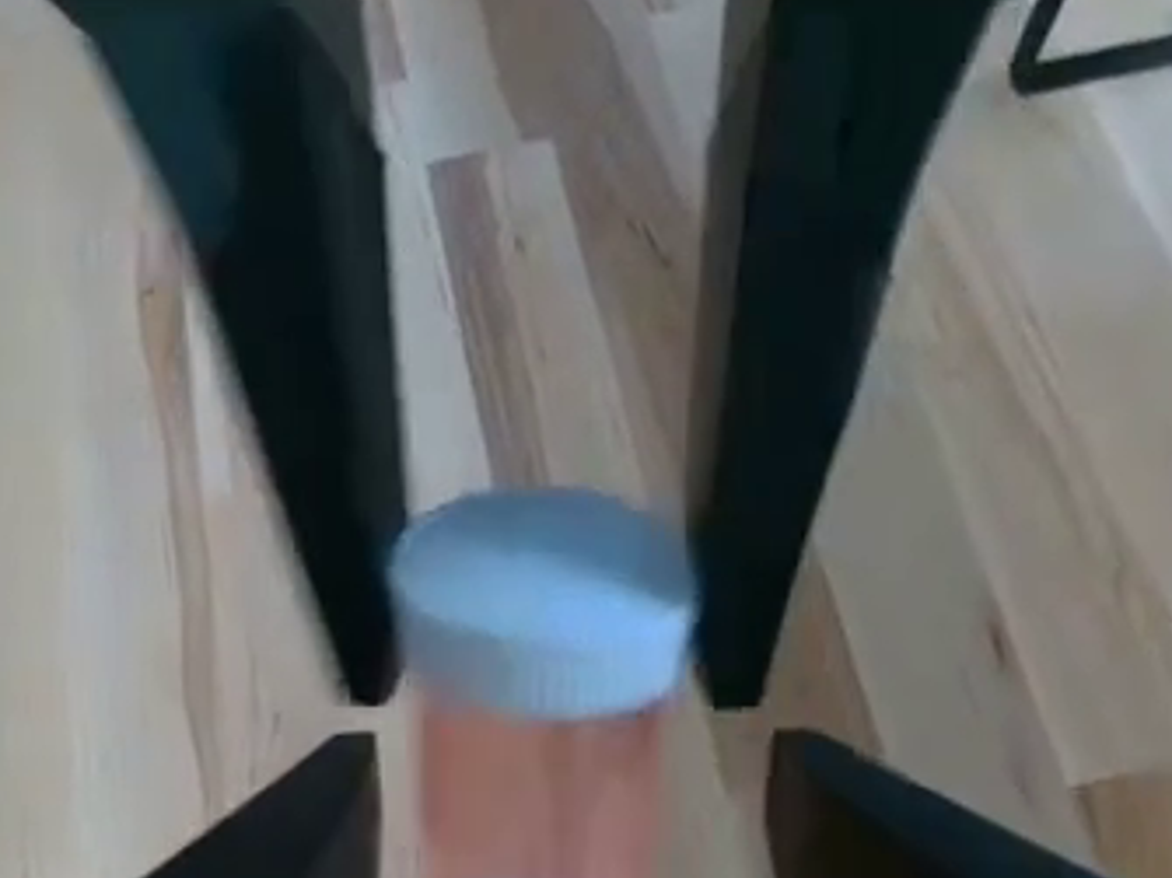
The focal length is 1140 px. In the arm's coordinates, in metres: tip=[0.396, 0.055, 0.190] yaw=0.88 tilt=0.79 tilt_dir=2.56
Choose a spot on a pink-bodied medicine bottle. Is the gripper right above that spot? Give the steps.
Pink-bodied medicine bottle: pixel (544, 582)
Spot straight below the gripper: (593, 774)
Error right in the image ≈ -0.003 m
Error up in the image ≈ 0.010 m
Image right, in the arm's axes = (cos(yaw), sin(yaw)) = (cos(0.88), sin(0.88)) = (0.637, 0.771)
Image up, in the arm's axes = (-sin(yaw), cos(yaw)) = (-0.771, 0.637)
Move = error right * image right + error up * image up = -0.003 * (0.637, 0.771) + 0.010 * (-0.771, 0.637) = (-0.010, 0.004) m
New position = tip + move = (0.396, 0.055) + (-0.010, 0.004) = (0.386, 0.059) m
Length of the move = sqrt((-0.010)^2 + 0.004^2) = 0.011 m
Lined up (within 0.02 m)? 0.011 < 0.02, so yes
